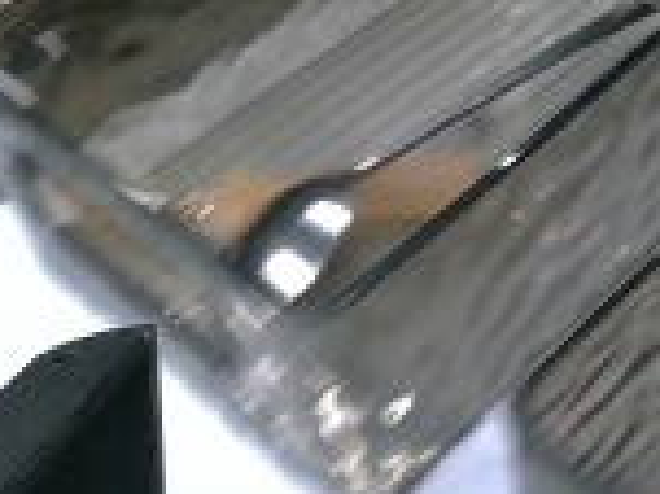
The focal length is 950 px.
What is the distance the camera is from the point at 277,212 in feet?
0.913

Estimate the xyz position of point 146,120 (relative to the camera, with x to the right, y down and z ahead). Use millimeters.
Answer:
(-61, -42, 328)

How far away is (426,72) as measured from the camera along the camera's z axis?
0.341 meters

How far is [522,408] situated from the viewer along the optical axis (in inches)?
5.66

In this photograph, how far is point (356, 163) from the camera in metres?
0.310

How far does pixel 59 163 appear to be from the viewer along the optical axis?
21.8cm

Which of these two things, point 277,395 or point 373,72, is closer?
point 277,395

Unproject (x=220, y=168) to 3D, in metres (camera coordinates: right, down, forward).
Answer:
(-0.035, -0.025, 0.320)

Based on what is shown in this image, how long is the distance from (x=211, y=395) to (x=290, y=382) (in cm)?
5.8

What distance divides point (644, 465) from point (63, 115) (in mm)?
209

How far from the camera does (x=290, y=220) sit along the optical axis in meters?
0.277

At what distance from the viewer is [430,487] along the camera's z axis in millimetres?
222

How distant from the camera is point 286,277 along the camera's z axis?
27.5 cm

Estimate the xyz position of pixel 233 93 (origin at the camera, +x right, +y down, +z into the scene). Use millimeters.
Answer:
(-33, -53, 338)

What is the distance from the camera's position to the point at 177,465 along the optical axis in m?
0.239

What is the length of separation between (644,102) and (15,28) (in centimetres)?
18.9

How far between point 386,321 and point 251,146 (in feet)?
0.519

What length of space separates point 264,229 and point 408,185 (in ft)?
0.148

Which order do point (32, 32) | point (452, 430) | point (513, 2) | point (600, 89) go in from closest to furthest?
1. point (600, 89)
2. point (452, 430)
3. point (32, 32)
4. point (513, 2)

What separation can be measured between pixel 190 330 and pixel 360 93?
0.141 m

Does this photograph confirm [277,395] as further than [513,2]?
No

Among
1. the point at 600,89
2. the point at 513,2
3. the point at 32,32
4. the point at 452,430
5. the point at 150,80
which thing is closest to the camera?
the point at 600,89
